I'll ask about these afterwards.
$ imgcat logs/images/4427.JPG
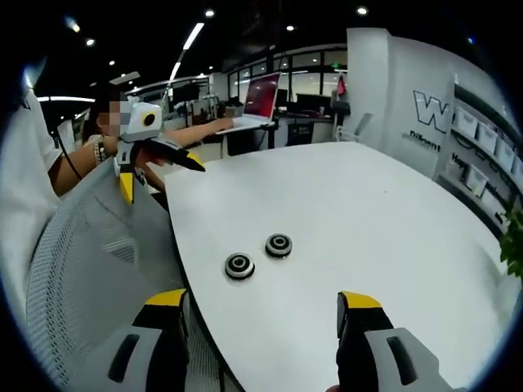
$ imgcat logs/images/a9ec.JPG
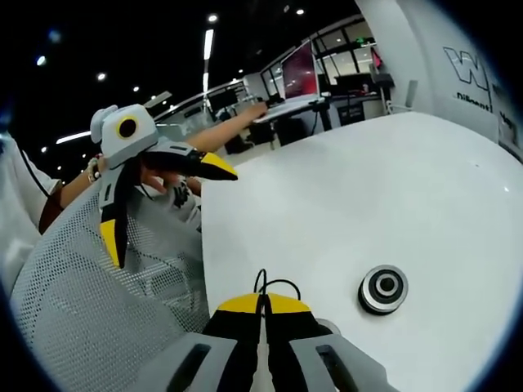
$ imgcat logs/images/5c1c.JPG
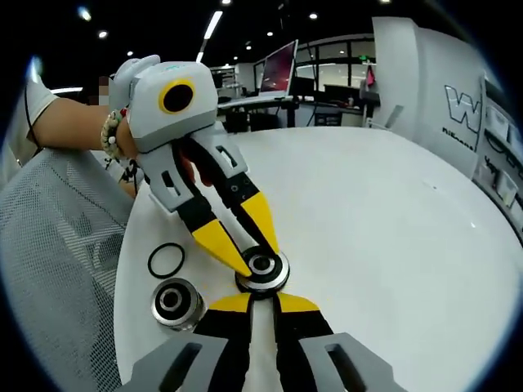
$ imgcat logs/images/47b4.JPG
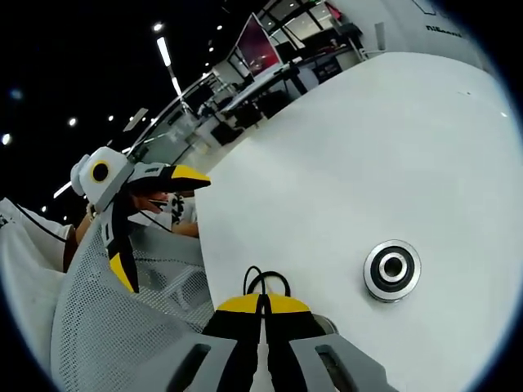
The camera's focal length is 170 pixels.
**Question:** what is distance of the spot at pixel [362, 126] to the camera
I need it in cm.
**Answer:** Approximately 20.6 centimeters.

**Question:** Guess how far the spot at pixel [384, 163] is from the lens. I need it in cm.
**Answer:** Approximately 15.0 centimeters.

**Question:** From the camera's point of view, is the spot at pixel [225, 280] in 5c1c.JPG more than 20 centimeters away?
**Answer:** No.

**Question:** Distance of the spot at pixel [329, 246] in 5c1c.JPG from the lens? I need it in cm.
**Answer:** Approximately 15.8 centimeters.

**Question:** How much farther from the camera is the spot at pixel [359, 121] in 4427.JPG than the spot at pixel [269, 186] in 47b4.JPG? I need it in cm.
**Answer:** 148.0 centimeters.

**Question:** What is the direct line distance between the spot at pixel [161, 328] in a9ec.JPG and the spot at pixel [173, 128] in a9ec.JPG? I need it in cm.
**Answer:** Approximately 483.8 centimeters.

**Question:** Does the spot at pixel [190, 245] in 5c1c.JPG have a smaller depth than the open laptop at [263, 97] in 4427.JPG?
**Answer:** Yes.

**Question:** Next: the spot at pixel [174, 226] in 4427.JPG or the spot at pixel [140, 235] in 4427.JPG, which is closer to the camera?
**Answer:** The spot at pixel [140, 235] in 4427.JPG.

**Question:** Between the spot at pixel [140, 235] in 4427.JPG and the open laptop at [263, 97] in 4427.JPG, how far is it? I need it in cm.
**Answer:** Approximately 73.7 centimeters.

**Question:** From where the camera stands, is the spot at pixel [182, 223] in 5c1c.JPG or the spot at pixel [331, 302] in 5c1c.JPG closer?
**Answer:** The spot at pixel [331, 302] in 5c1c.JPG.

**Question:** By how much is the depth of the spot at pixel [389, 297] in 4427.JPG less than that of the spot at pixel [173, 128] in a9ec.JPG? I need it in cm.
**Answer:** 357.1 centimeters.

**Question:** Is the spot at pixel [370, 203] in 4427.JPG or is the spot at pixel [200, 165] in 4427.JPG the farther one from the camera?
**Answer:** The spot at pixel [370, 203] in 4427.JPG.

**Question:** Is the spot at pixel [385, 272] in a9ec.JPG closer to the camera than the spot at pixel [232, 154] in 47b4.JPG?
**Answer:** Yes.

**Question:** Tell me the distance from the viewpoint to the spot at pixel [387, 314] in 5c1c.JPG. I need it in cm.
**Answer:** Approximately 9.5 centimeters.

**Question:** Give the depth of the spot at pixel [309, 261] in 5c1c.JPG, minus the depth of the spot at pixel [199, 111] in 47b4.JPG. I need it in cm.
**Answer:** -267.9 centimeters.

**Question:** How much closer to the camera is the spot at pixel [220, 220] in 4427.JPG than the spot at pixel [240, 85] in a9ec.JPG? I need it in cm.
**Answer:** 340.1 centimeters.

